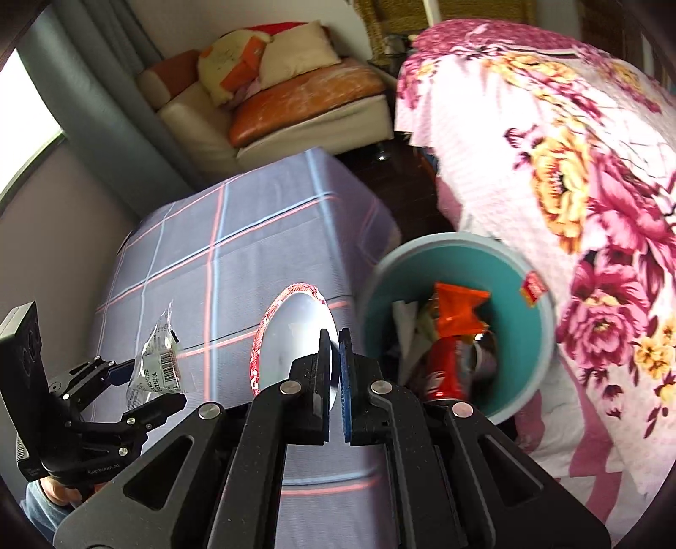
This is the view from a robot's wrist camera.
**From the camera, how far is the cream sofa at pixel (x=296, y=114)?
1. 32.5 inches
2. 54.3 inches**
1

**Which one is deeper in the image, the orange packet at pixel (x=461, y=313) or pixel (x=433, y=392)?
1. pixel (x=433, y=392)
2. the orange packet at pixel (x=461, y=313)**
2

**From the camera, how far is pixel (x=289, y=184)?
1. 14.5 inches
2. 22.2 inches
3. 33.9 inches**
1

**From the camera's viewpoint, is the round foil lid at pixel (x=296, y=334) closer in than the red can at pixel (x=448, y=372)?
1. Yes
2. No**
1

**I'd like the distance from the camera to the teal bin at pixel (x=537, y=346).
1. 6.1 inches
2. 12.0 inches
3. 4.3 inches
4. 8.5 inches**
4

**Can you tell if pixel (x=372, y=309) is more than 5 inches away from the camera?
1. Yes
2. No**
1

**Camera distance of pixel (x=204, y=292)?
1. 12.2 inches
2. 19.8 inches
3. 7.5 inches**
1

**Where along the depth axis is pixel (x=279, y=100), counting from the camera?
1. 23.5 inches
2. 34.5 inches
3. 16.0 inches
4. 50.6 inches**
2

